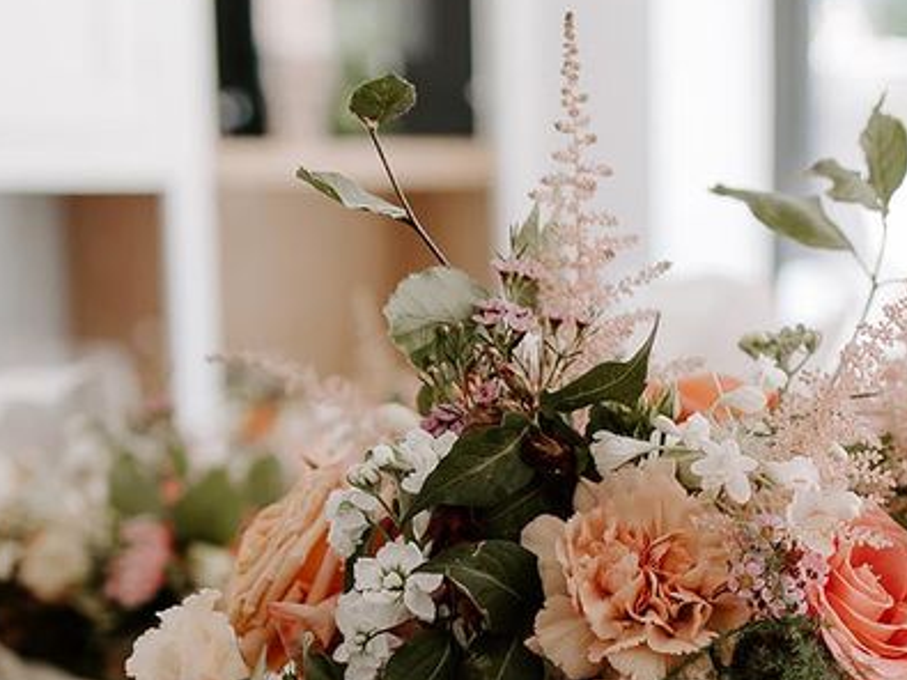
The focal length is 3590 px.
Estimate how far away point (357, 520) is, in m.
1.177
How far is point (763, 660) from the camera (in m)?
1.152
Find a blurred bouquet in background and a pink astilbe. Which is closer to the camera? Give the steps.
Blurred bouquet in background: at (109, 543), depth ≈ 198.0 cm
Pink astilbe: at (570, 256), depth ≈ 117.5 cm
Depths: 117.5 < 198.0
Answer: pink astilbe
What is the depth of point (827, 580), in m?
1.149
